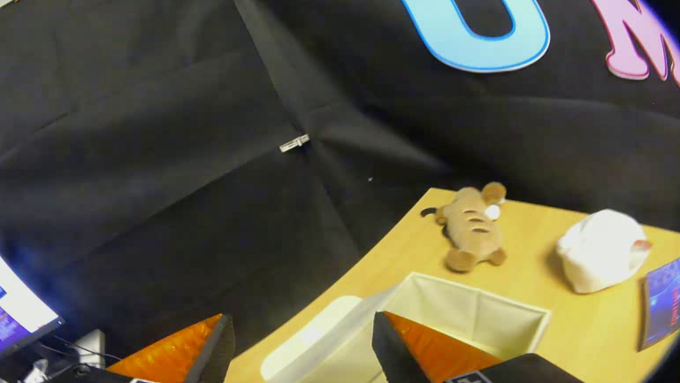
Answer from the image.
> distance from camera to the spot at pixel (116, 258)?
59.8 cm
> Between the spot at pixel (338, 104) and the spot at pixel (204, 93), what's the distance?
40.9 cm
> what is distance of the spot at pixel (515, 254) to the camera
48.6 cm
> How do the spot at pixel (204, 93) and the spot at pixel (338, 104) compare, which is closer to the camera?
The spot at pixel (204, 93)
> which one closer to camera, the spot at pixel (103, 61) or the spot at pixel (208, 312)?
The spot at pixel (103, 61)
> How distant is the spot at pixel (116, 258) from the spot at pixel (103, 61)?
65.3 cm
> Estimate depth: the spot at pixel (420, 113).
72.3 cm
> Between the spot at pixel (208, 312) and the spot at pixel (515, 254), how far is it?
86.3 cm
